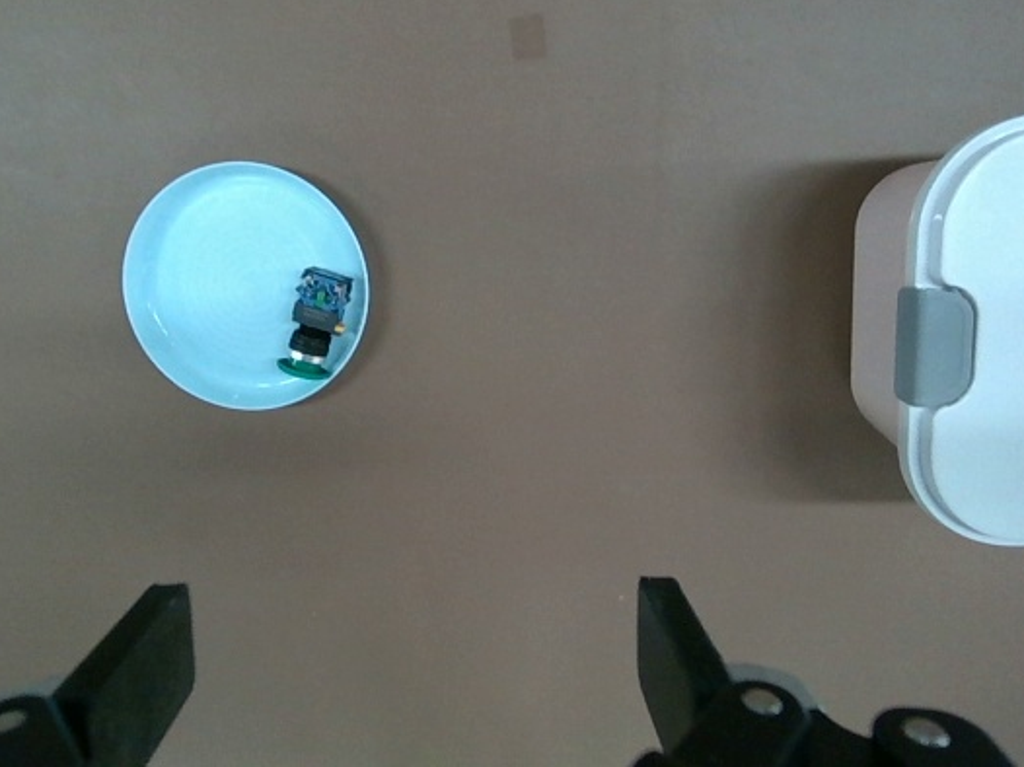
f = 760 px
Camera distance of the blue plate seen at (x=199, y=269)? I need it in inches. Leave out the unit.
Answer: 22
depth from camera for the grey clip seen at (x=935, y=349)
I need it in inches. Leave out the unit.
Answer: 16
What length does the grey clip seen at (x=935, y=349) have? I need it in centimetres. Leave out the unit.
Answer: 7
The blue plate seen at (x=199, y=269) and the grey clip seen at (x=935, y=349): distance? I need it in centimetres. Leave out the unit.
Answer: 49
